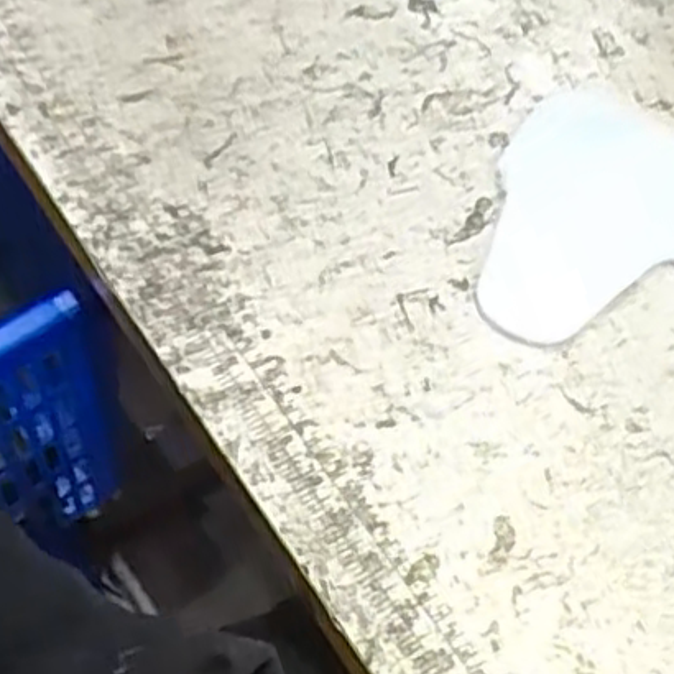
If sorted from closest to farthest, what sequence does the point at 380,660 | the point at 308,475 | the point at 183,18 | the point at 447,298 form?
the point at 380,660 → the point at 308,475 → the point at 447,298 → the point at 183,18

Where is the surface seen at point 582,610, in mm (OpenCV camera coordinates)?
(108, 120, 449)

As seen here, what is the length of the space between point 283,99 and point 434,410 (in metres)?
0.21

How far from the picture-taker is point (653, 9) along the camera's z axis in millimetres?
664

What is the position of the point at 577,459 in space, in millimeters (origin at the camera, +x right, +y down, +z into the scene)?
(114, 58, 488)

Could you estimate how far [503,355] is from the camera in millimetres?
517

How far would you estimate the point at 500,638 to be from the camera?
1.445ft

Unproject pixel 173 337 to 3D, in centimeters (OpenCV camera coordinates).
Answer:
(-8.0, 0.1, 51.5)

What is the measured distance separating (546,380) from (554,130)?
0.537ft

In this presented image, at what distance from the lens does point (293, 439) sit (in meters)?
0.49

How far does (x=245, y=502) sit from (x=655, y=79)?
35.3 cm

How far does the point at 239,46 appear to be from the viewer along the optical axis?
2.062 feet

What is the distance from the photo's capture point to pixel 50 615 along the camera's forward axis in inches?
11.16

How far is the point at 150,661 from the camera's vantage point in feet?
0.88

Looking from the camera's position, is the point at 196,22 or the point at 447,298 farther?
the point at 196,22

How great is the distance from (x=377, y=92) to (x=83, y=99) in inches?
6.58

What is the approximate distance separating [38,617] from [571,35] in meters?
0.50

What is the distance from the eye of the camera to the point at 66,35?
62.3 cm

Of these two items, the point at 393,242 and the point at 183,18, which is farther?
the point at 183,18

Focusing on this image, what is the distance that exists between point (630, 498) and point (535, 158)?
0.668 feet

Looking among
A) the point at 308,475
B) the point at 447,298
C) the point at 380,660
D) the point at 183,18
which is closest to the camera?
the point at 380,660

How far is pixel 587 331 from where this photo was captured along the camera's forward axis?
0.53m

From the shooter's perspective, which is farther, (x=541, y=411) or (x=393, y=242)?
(x=393, y=242)
